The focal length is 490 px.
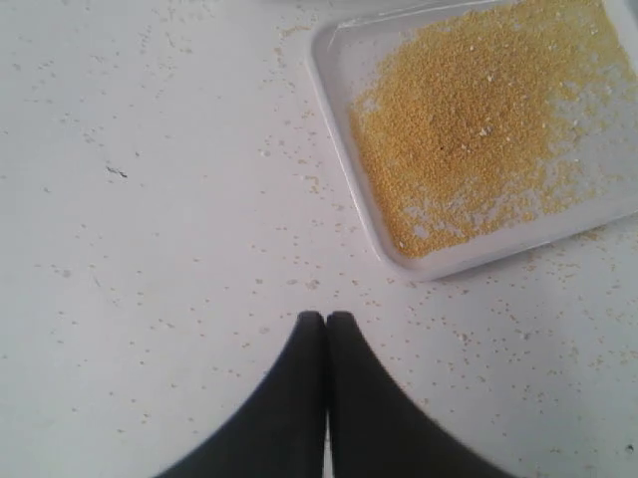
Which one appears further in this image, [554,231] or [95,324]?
[554,231]

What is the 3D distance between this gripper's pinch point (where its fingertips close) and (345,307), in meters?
0.19

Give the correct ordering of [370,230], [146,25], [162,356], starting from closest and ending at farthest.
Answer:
[162,356], [370,230], [146,25]

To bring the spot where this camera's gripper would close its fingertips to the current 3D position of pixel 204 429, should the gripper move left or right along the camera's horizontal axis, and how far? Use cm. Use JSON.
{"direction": "left", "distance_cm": 6.6}

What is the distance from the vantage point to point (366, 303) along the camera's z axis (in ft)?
1.02

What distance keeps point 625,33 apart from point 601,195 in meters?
0.13

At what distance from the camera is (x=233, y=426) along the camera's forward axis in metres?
0.07

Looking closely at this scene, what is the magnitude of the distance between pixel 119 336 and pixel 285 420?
24.8cm

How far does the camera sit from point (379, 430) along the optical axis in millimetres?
70

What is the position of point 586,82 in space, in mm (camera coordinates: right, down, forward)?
(197, -99, 363)

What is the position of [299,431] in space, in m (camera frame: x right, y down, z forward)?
(-0.003, 0.030, 0.070)

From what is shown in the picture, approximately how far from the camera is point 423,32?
1.185ft

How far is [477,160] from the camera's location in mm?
339

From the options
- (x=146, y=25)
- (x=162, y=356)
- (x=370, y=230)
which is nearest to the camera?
(x=162, y=356)

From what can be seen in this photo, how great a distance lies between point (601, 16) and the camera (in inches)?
14.90

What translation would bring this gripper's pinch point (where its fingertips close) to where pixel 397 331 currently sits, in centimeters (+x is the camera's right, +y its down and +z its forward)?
(4.8, 4.0, 19.0)

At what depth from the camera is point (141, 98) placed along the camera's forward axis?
0.33 meters

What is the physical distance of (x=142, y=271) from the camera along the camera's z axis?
301 mm

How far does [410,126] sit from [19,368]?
282 mm

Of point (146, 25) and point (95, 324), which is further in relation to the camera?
point (146, 25)

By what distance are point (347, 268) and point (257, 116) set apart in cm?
12.0

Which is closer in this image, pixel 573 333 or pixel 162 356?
pixel 162 356

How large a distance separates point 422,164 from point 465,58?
8.9 centimetres

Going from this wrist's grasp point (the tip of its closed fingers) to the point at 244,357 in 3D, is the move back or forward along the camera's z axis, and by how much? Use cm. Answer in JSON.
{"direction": "forward", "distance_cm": 17.5}

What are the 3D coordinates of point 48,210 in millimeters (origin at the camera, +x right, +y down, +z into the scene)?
(-165, -4, 304)

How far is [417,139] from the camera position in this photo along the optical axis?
33.7 centimetres

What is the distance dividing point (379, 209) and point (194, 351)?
0.14 m
